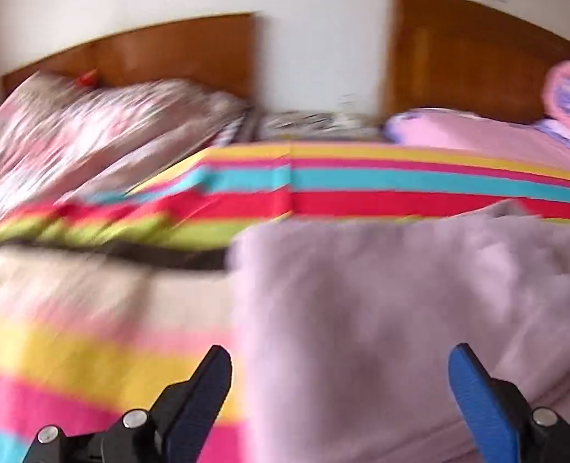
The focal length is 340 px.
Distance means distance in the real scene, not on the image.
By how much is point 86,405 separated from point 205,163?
37.8 cm

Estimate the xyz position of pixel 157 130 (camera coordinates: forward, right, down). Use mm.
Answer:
(1087, -452, -353)

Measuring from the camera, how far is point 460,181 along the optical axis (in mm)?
451

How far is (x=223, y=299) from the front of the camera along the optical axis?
0.253 meters

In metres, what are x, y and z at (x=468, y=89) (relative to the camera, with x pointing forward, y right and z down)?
(1.349, 0.840, -0.709)

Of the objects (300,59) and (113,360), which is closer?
(113,360)

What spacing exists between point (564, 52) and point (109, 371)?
225.3 cm

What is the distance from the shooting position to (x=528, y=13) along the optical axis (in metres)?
1.213

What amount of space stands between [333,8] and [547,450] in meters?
1.689

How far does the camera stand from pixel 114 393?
184 millimetres

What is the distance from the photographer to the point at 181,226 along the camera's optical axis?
348 mm

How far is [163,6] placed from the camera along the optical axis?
128.8 cm

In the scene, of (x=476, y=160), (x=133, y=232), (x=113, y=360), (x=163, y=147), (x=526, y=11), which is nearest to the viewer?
(x=113, y=360)

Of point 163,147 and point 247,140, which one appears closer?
point 163,147

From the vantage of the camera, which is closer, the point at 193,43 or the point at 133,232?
the point at 133,232

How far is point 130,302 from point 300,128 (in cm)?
122.6

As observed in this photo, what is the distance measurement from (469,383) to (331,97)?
5.442 ft

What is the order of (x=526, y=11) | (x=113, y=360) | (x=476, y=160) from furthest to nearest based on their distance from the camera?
(x=526, y=11) → (x=476, y=160) → (x=113, y=360)

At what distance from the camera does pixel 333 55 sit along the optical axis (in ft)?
4.779

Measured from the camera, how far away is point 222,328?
23.0cm

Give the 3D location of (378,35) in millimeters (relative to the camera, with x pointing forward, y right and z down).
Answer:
(1391, 405, -951)

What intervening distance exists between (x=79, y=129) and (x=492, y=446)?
1485 mm

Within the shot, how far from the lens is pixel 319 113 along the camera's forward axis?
1555 millimetres
